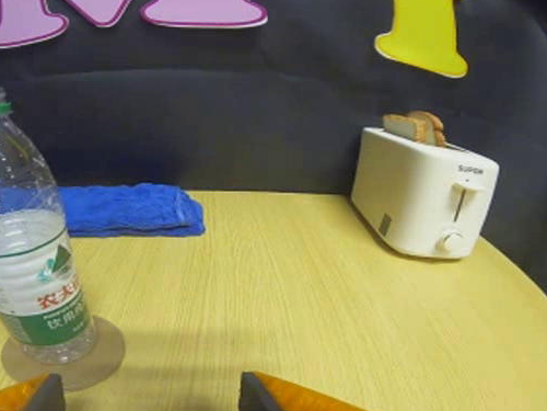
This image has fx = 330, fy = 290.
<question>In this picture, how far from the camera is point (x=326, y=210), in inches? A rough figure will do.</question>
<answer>around 21 inches</answer>
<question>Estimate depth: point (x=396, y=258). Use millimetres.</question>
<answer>around 422 millimetres</answer>
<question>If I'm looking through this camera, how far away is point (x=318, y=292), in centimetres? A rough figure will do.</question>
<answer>around 32 centimetres</answer>
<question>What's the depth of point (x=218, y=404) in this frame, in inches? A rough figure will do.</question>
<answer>around 7 inches</answer>
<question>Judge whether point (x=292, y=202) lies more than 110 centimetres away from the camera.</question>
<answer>no</answer>
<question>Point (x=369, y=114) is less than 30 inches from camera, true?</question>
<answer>yes</answer>
